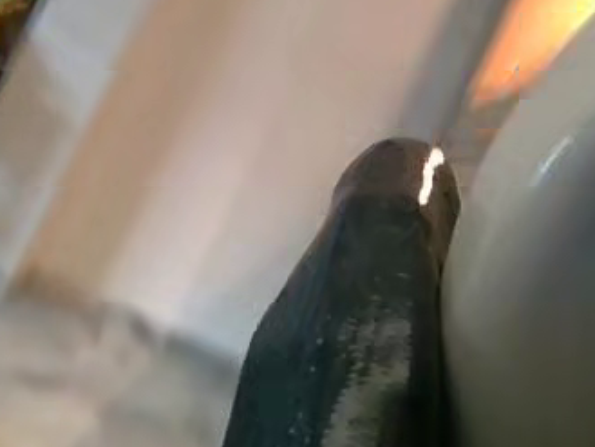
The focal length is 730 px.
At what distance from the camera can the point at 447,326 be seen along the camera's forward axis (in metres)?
0.062

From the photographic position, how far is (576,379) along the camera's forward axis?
58 millimetres

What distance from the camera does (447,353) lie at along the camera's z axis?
0.062 metres

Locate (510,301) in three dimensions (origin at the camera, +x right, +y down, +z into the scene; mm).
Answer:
(17, 6, 57)

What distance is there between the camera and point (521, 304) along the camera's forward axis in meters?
0.057

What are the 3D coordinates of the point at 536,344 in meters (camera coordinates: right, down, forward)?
(0.019, 0.010, 0.057)

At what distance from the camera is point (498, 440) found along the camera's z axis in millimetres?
61

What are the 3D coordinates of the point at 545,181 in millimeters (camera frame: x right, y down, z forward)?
(19, -3, 55)

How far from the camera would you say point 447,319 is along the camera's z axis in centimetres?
6.2

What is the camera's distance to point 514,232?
0.186ft

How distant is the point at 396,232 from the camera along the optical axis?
68 mm

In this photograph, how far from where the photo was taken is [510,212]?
0.057 meters
